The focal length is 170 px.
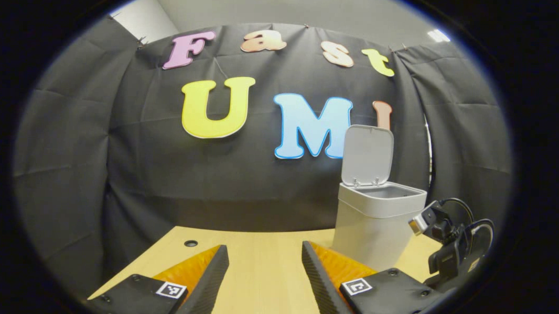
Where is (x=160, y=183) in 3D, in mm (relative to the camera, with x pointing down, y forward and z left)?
(141, 677, 597)

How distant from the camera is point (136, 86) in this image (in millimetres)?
669

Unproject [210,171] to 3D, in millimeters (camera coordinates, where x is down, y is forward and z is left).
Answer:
(74, 718, 315)

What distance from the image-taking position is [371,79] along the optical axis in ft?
2.903

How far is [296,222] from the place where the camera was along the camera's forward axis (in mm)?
769

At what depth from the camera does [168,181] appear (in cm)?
68.5

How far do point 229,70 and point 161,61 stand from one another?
510mm

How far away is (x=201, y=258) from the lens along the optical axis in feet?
0.312

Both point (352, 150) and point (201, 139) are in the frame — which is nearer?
point (352, 150)

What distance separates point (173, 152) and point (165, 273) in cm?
77.5

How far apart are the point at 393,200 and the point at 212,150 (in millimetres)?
720

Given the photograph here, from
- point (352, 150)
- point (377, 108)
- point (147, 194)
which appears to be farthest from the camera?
point (377, 108)

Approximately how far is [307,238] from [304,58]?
3.552 feet

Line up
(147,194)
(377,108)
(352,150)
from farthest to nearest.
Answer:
(377,108) → (147,194) → (352,150)

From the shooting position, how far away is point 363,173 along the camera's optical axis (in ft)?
1.773

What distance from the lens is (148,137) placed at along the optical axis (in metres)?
0.672

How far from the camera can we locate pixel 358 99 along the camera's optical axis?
0.854m

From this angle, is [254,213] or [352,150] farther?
[254,213]

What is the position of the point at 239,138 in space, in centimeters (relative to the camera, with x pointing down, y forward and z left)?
(-9.6, 74.3, 17.8)

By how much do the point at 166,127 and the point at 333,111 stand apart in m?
0.852

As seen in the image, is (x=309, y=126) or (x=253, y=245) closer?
(x=253, y=245)

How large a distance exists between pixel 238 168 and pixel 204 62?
2.334ft

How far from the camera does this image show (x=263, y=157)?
0.755 m
